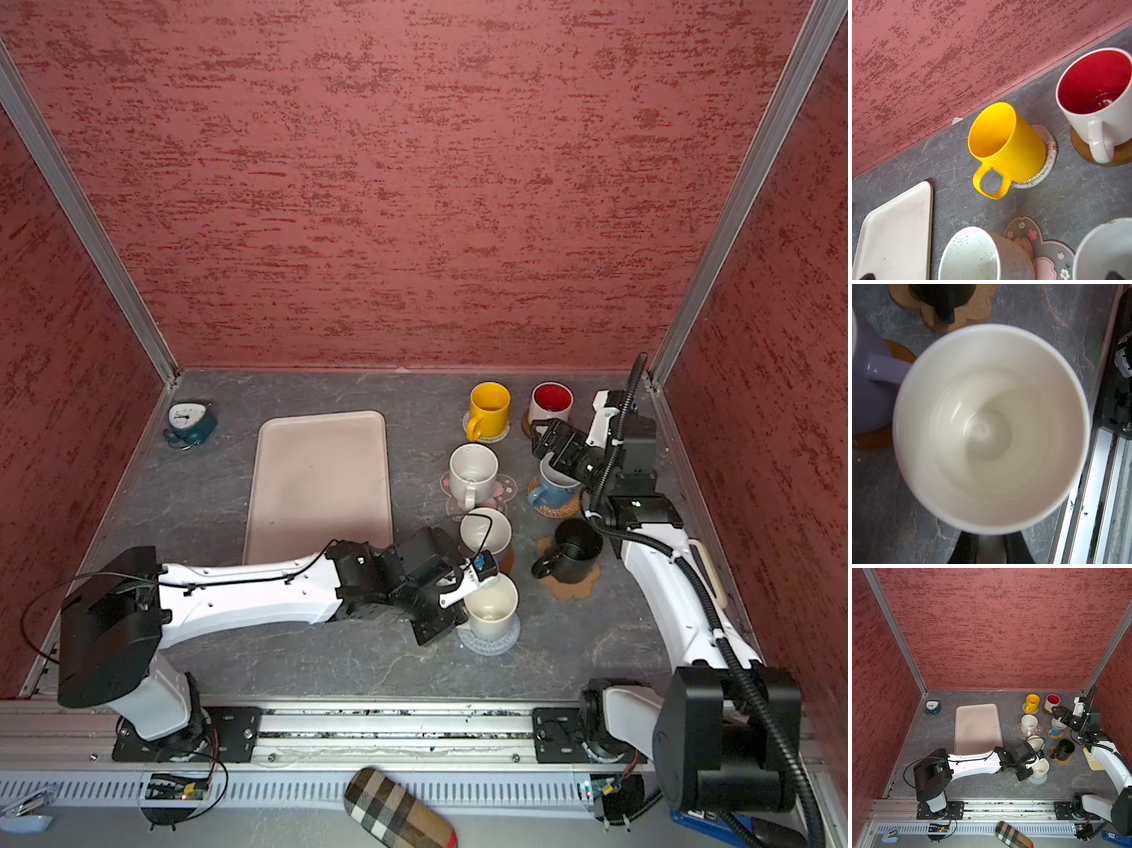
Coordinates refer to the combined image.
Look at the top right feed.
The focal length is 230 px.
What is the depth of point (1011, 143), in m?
0.28
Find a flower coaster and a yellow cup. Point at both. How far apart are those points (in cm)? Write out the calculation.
Flower coaster: at (1043, 269), depth ≈ 29.5 cm
Yellow cup: at (1007, 146), depth ≈ 28.3 cm
Offset across the image ≈ 15.6 cm
Depth offset = 29.5 − 28.3 = 1.2 cm
Straight-line distance = √(offset across the image² + depth offset²) = √(15.6² + 1.2²) = 15.6 cm
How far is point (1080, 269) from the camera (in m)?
0.18
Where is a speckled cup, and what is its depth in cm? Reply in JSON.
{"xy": [982, 277], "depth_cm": 32.5}
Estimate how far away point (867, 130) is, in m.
0.64
